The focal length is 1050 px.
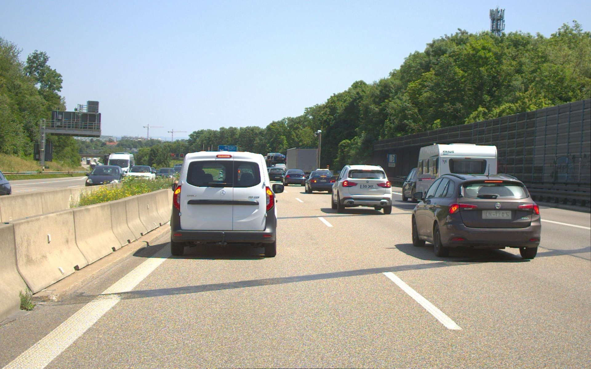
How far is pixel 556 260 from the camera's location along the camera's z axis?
60.0 feet

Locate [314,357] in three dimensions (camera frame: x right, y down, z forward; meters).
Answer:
(0.16, 1.39, 8.34)

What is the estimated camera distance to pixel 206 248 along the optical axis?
17.1 meters

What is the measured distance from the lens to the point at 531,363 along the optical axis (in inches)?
331

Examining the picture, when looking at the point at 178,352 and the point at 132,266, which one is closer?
the point at 178,352

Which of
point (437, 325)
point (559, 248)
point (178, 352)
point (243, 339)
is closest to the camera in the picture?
point (178, 352)

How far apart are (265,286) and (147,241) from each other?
272 inches

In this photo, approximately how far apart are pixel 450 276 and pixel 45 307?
6.40 meters

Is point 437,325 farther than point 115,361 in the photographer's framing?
Yes

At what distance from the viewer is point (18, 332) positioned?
952 centimetres

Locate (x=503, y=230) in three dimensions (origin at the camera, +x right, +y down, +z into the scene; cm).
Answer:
(340, 80, 1708)

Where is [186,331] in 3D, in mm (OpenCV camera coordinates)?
(-1010, 1405, 9907)

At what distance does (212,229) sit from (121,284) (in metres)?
3.48

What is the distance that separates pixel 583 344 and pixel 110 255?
28.3 ft

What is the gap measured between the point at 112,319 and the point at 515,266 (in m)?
8.56

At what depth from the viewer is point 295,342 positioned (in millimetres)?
9235

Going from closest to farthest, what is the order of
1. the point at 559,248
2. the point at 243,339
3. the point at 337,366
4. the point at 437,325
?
the point at 337,366 → the point at 243,339 → the point at 437,325 → the point at 559,248

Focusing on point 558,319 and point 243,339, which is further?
point 558,319

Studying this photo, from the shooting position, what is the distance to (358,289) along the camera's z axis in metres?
13.4

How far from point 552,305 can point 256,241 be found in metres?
5.95

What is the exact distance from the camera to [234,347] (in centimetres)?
895

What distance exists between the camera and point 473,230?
17.1 meters

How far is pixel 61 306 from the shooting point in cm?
1123
